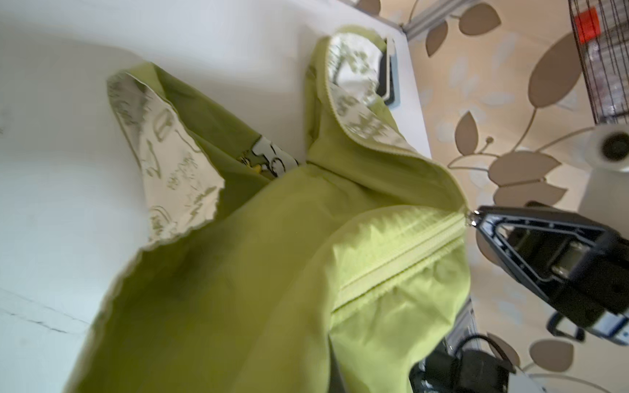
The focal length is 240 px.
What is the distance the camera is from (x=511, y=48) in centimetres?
60.7

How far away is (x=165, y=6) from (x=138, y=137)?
0.573ft

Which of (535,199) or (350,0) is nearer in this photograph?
(350,0)

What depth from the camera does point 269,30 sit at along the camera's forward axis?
1.304 ft

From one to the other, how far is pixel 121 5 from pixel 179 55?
0.226 feet

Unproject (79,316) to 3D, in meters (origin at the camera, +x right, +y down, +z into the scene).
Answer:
(-0.210, 0.100, 0.210)

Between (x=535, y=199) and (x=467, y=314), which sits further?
(x=467, y=314)

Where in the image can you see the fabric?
[258,277]

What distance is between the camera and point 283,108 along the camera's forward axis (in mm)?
392

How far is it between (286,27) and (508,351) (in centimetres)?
94.7

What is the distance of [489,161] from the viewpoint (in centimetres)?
67.5

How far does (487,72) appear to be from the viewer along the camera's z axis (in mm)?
649

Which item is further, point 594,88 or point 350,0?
point 350,0

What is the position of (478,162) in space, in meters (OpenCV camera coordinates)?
(0.452, -0.089, 0.692)

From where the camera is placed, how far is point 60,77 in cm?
22.3

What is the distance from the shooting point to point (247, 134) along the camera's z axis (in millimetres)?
323

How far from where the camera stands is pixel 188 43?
30.6 cm

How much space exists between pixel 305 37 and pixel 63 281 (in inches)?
18.66
